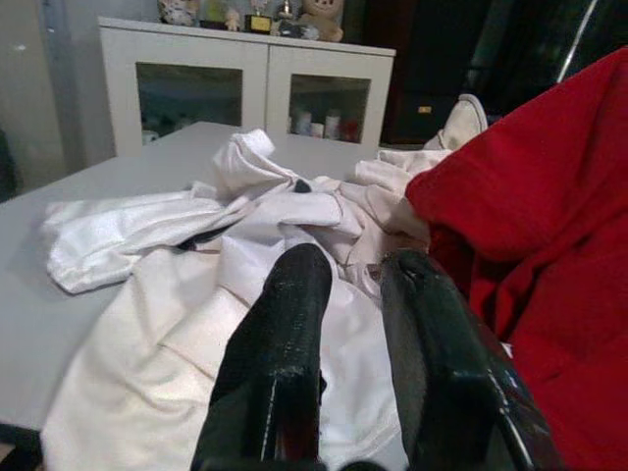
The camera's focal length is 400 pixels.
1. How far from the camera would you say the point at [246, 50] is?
The depth is 38.3 inches.
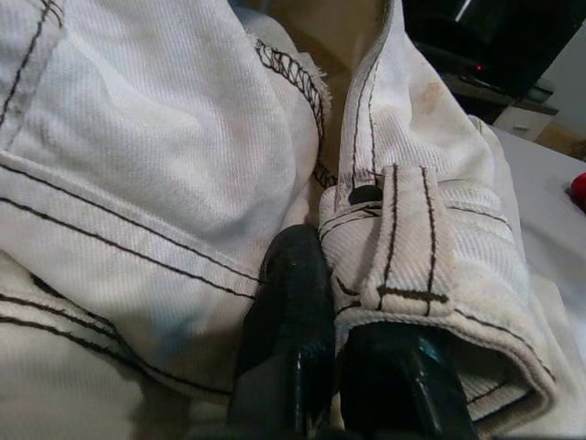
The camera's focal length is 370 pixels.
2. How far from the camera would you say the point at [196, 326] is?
The depth is 3.0 inches.
